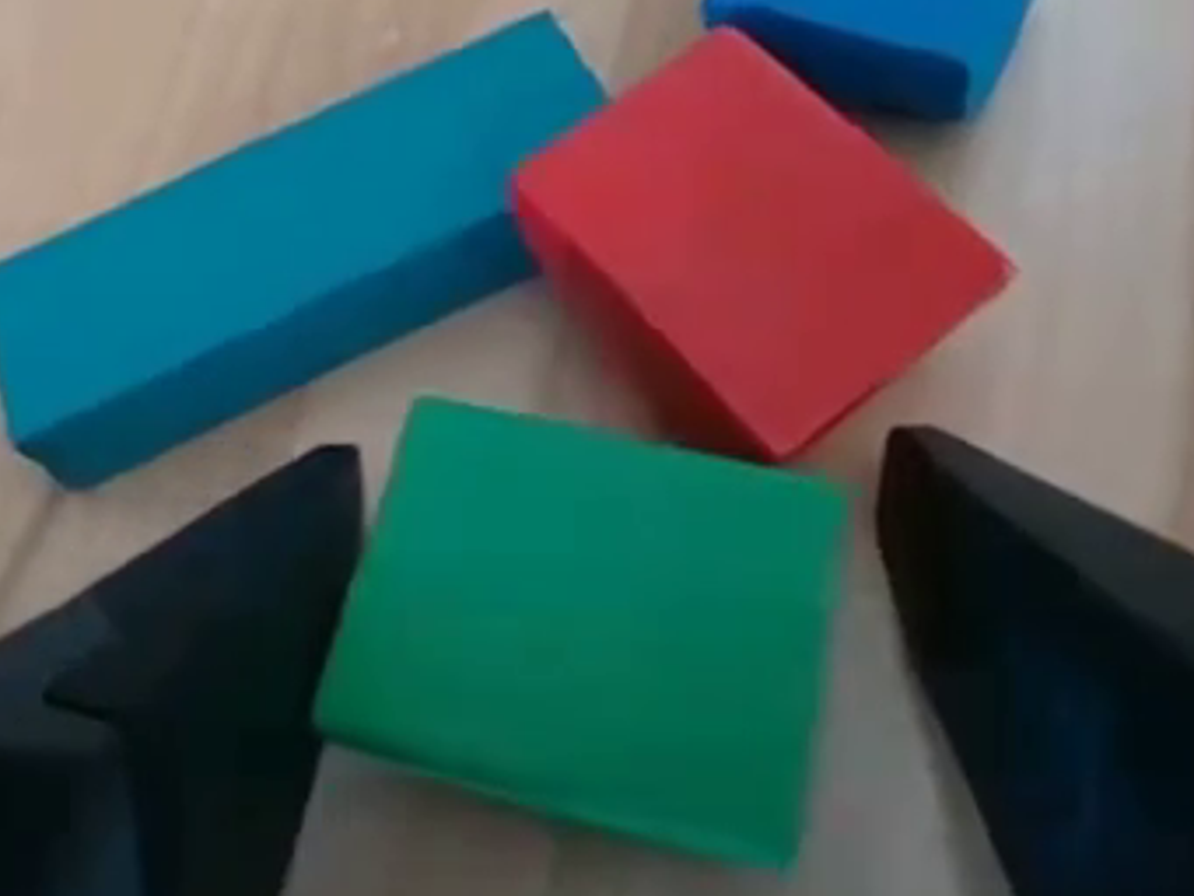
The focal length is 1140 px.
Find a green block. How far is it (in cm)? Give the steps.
Position in the image: (589, 621)
Edge pixels: (355, 575), (823, 681)
Size in pixels = √((823 − 355)² + (681 − 575)²) = 480 px
Physical size ≈ 3.4 cm
Depth = focal length × physical size ÷ size in pixels = 1140 × 3.4 ÷ 480 = 8.1 cm
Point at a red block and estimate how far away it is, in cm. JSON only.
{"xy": [761, 232], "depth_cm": 9.3}
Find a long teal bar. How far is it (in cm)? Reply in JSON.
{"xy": [288, 243], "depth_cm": 10.8}
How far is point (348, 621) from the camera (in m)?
0.082
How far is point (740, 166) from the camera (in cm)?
9.6
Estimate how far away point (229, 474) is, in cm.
11.2
